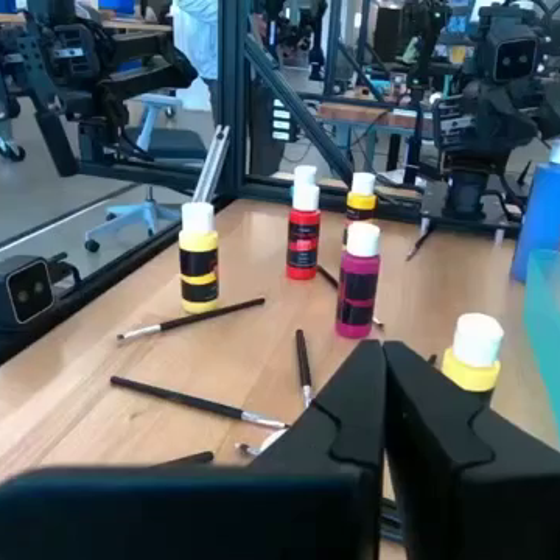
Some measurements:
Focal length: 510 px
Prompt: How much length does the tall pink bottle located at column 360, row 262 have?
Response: about 0.105 m

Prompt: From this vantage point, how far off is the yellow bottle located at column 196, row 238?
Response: about 0.436 m

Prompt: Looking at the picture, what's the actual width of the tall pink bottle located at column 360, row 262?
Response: about 0.032 m

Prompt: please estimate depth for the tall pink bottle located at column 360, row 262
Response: about 0.425 m

